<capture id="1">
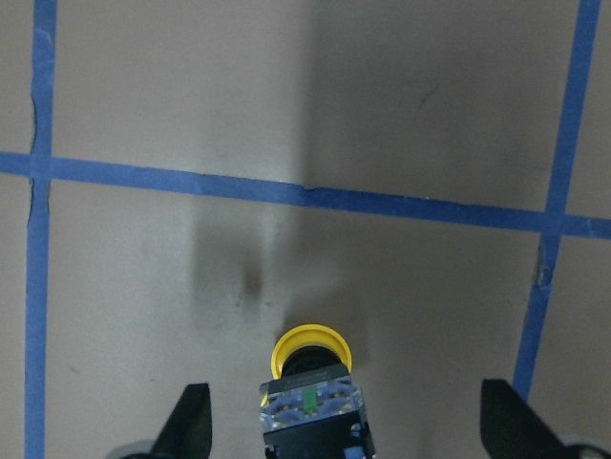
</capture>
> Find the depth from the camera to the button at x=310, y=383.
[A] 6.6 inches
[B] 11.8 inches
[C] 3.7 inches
A
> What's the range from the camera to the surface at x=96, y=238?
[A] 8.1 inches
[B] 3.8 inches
A
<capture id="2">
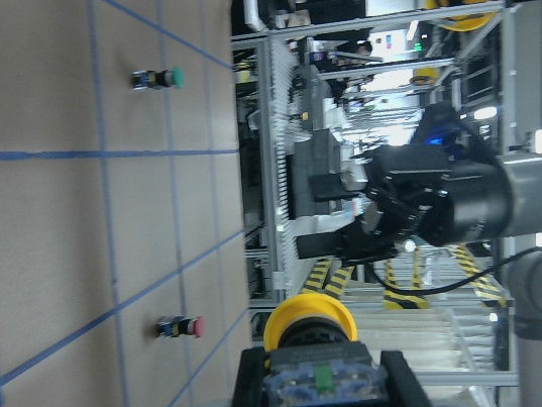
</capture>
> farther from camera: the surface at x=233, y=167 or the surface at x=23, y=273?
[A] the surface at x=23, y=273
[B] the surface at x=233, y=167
B
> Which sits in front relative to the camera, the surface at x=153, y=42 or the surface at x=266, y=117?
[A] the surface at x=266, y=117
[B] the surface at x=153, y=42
B
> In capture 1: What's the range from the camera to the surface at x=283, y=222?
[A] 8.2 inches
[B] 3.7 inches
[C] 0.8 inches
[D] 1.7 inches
A
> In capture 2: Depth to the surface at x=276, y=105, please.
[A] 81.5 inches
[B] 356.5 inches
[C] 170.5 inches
A
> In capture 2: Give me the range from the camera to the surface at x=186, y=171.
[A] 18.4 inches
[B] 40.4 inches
B
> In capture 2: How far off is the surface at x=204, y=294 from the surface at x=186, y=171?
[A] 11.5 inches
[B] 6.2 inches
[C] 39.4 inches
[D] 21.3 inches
A
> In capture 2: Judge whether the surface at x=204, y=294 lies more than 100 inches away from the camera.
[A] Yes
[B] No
B
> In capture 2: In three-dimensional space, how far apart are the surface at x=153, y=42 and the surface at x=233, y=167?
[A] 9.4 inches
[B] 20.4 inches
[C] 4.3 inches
B
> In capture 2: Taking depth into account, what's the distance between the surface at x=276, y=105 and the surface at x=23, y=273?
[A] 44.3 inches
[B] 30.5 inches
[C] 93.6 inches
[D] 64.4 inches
D
